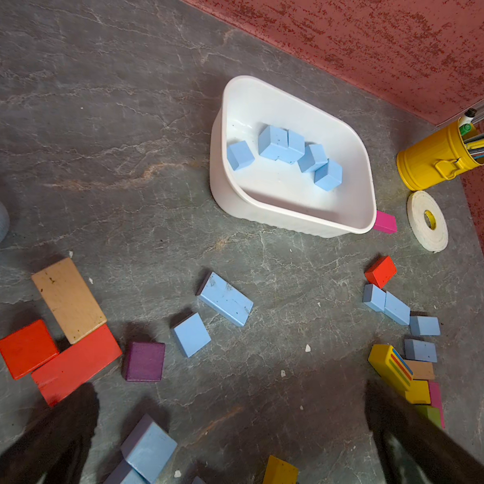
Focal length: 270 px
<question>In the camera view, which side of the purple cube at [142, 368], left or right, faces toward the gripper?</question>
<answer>Right</answer>
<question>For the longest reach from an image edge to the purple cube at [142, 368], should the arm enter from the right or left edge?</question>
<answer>Right</answer>
